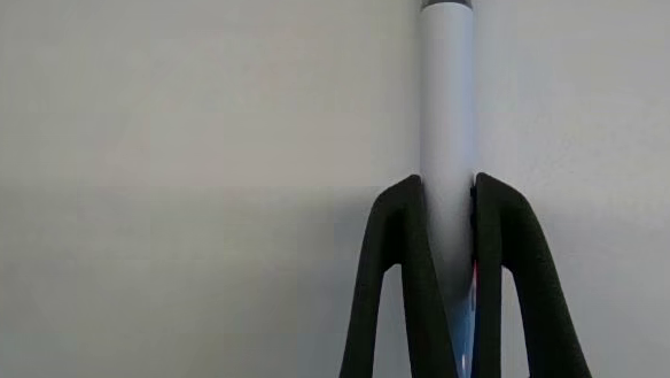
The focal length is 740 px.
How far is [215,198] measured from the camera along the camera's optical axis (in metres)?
0.16

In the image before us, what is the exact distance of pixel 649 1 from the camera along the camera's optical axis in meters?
0.16

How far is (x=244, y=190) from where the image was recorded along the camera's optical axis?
162mm

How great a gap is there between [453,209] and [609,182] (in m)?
0.04

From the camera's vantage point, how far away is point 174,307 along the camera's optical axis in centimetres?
15.9

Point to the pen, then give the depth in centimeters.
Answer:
(446,83), 15.6 centimeters

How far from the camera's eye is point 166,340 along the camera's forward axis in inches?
6.22

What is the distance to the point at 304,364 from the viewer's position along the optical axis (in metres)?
0.16

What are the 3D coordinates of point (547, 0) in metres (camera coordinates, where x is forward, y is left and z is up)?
(0.165, -0.048, 0.042)

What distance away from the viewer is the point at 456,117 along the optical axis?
0.15 m

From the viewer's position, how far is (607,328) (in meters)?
0.15

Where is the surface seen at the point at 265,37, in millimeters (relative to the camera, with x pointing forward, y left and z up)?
(166, 15, 33)

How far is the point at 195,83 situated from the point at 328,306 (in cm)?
5.7

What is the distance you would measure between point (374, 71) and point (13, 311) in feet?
0.31

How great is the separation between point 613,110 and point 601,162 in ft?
0.04
